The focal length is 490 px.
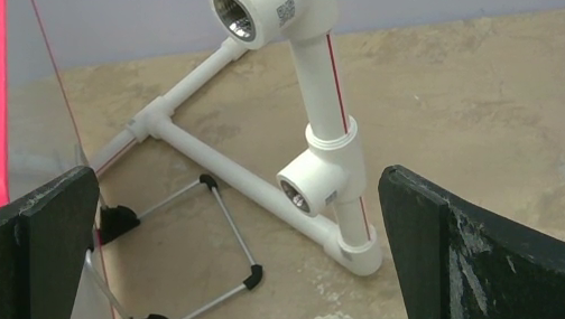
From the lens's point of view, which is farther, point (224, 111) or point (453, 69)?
point (224, 111)

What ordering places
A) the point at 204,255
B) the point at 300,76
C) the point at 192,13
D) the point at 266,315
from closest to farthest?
the point at 300,76 < the point at 266,315 < the point at 204,255 < the point at 192,13

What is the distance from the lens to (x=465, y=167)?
0.496 m

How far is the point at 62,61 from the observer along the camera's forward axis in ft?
2.830

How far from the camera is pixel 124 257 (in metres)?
0.535

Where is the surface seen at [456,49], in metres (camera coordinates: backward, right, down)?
(-0.609, 0.214, -0.136)

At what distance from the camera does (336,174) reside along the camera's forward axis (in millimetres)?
321

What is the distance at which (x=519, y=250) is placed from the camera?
0.282 feet

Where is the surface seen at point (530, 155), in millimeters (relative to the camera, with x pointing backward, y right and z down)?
(-486, 237, -5)

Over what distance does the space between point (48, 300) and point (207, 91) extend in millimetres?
601

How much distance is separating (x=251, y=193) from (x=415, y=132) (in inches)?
7.47

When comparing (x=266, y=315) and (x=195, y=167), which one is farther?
(x=195, y=167)

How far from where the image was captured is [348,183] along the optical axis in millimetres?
333

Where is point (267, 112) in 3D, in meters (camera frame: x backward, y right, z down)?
(-0.628, -0.021, -0.061)

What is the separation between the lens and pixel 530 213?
1.466 feet

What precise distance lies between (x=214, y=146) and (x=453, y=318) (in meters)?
0.529

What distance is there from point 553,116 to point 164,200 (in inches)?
16.87

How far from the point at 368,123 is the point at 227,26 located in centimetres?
36.0

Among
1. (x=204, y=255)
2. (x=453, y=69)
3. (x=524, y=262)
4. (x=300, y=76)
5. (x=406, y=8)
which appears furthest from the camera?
(x=406, y=8)

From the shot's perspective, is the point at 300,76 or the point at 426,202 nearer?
the point at 426,202

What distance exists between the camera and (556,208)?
1.456 feet

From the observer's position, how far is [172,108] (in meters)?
0.662

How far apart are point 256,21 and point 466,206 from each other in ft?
0.435
